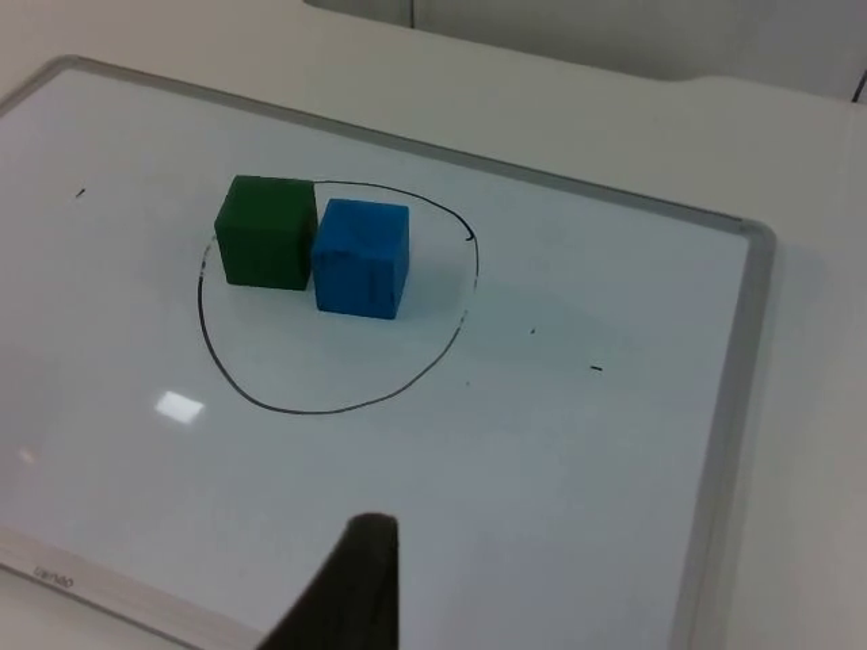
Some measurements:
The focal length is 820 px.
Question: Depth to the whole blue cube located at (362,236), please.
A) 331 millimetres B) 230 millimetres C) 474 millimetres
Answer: C)

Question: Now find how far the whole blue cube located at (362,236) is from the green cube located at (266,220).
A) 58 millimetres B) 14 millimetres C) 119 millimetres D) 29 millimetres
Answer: A)

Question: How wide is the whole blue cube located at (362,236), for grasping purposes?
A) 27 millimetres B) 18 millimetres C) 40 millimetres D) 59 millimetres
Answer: D)

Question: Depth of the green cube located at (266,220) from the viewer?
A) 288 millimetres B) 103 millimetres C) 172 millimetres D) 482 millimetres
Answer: D)

